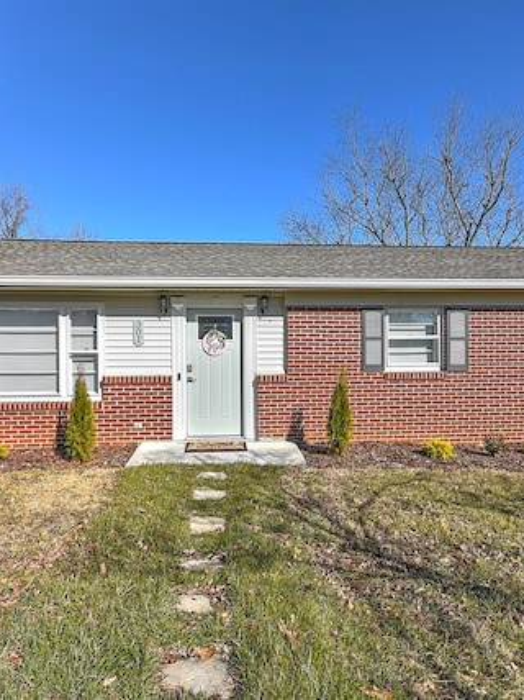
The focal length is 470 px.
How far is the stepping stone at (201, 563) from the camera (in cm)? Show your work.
Opposite edges: (179, 565), (223, 561)
True size ≈ 33.4 cm
Apparent size = sqrt((223 - 179)^2 + (565 - 561)^2) = 44 px
Distance from the camera = focal length * true size / apparent size = 470 * 33.4 / 44 = 356.8 cm
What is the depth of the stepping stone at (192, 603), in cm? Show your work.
Opposite edges: (176, 605), (213, 608)
True size ≈ 23.5 cm
Apparent size = sqrt((213 - 176)^2 + (608 - 605)^2) = 37 px
Distance from the camera = focal length * true size / apparent size = 470 * 23.5 / 37 = 298.5 cm
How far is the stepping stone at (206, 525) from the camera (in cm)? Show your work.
Opposite edges: (188, 525), (225, 525)
True size ≈ 33.5 cm
Apparent size = 225 - 188 = 37 px
Distance from the camera = focal length * true size / apparent size = 470 * 33.5 / 37 = 425.5 cm
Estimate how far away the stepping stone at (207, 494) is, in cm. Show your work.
Opposite edges: (192, 494), (226, 494)
True size ≈ 37.4 cm
Apparent size = 226 - 192 = 34 px
Distance from the camera = focal length * true size / apparent size = 470 * 37.4 / 34 = 517.0 cm
